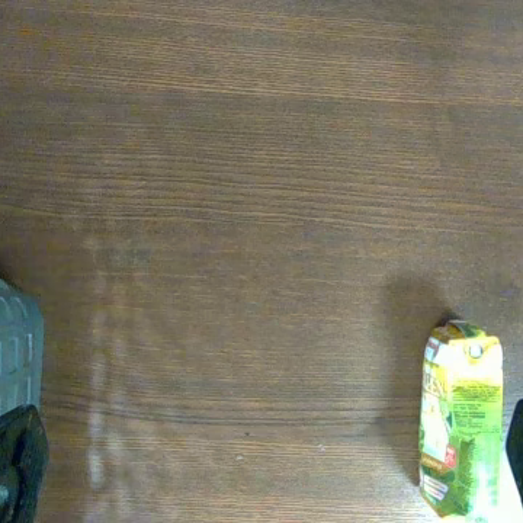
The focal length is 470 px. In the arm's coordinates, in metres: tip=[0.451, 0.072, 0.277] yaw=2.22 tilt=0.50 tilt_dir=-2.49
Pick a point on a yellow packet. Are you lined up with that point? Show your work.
Yellow packet: at (461, 397)
Going straight down, the gripper lands at: (278, 320)
Gap right in the image ≈ 0.126 m
Gap up in the image ≈ -0.048 m
Image right, in the arm's axes = (cos(yaw), sin(yaw)) = (cos(2.22), sin(2.22)) = (-0.605, 0.797)
Image up, in the arm's axes = (-sin(yaw), cos(yaw)) = (-0.797, -0.605)
Move = gap right * image right + gap up * image up = 0.126 * (-0.605, 0.797) + (-0.048) * (-0.797, -0.605) = (-0.038, 0.129) m
New position = tip + move = (0.451, 0.072) + (-0.038, 0.129) = (0.413, 0.201) m
Length of the move = sqrt((-0.038)^2 + 0.129^2) = 0.134 m
Lined up (within 0.02 m)? 0.134 >= 0.02, so no
